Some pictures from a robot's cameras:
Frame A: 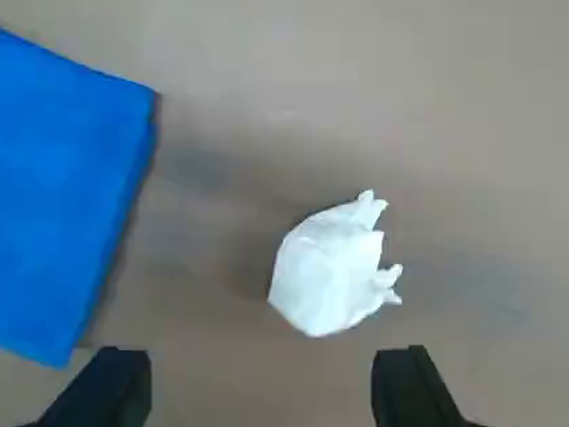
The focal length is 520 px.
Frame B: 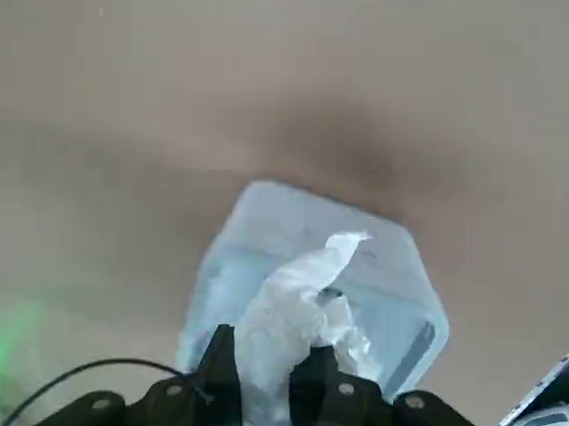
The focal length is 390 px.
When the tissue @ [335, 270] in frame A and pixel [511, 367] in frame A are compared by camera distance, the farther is pixel [511, 367] in frame A.
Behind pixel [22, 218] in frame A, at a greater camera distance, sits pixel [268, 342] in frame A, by 51 mm.
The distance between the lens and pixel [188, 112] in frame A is 336 mm.
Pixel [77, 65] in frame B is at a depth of 295 mm.
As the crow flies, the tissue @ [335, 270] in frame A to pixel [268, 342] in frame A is 85 mm.
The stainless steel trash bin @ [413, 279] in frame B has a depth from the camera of 249 mm.
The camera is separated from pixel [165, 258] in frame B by 365 mm.
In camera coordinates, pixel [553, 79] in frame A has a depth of 338 mm.
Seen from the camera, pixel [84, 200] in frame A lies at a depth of 321 mm.
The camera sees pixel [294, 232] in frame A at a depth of 334 mm.
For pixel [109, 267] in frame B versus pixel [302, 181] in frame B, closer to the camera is pixel [302, 181] in frame B.
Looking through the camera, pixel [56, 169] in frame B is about 336 mm away.
